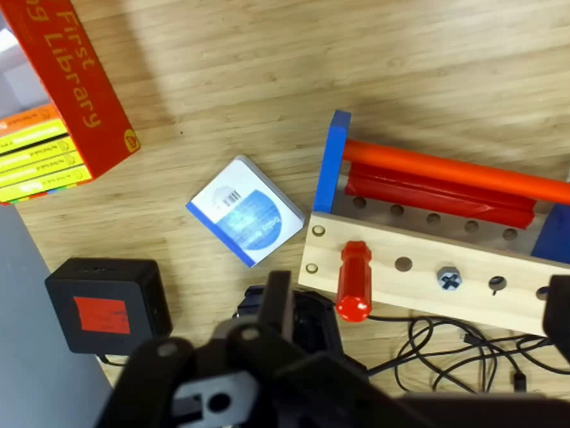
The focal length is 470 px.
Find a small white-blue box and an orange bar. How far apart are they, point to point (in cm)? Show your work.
Small white-blue box: pixel (241, 206), depth ≈ 48.9 cm
Orange bar: pixel (536, 187), depth ≈ 40.2 cm
Gap across the image ≈ 27.0 cm
Depth gap = 48.9 - 40.2 = 8.7 cm
Distance = √(gap across the image² + depth gap²) = √(27.0² + 8.7²) = 28.4 cm
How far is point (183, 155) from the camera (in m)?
0.488
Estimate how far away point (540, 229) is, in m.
0.483
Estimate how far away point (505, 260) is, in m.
0.377
